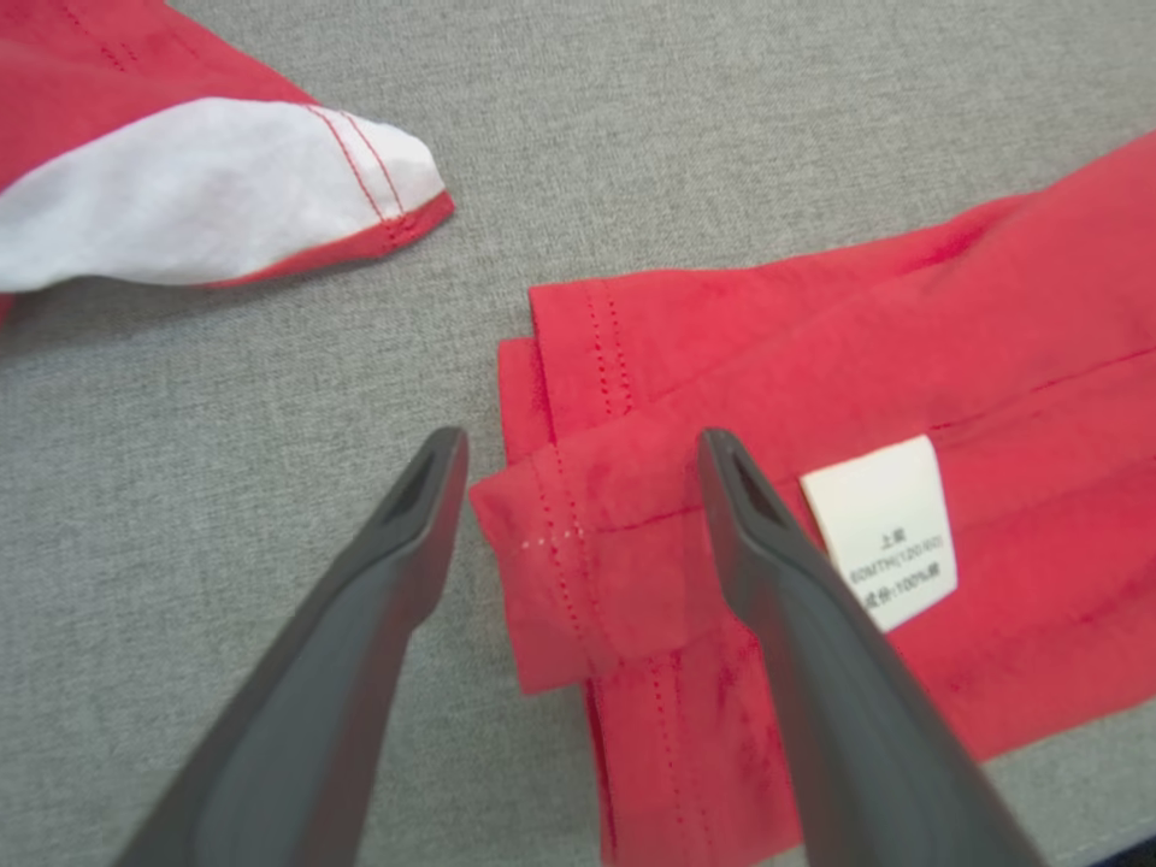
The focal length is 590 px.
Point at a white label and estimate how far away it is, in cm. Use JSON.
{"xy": [884, 529], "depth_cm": 10.9}
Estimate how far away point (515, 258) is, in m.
0.149
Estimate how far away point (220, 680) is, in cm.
12.6
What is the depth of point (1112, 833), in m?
0.135
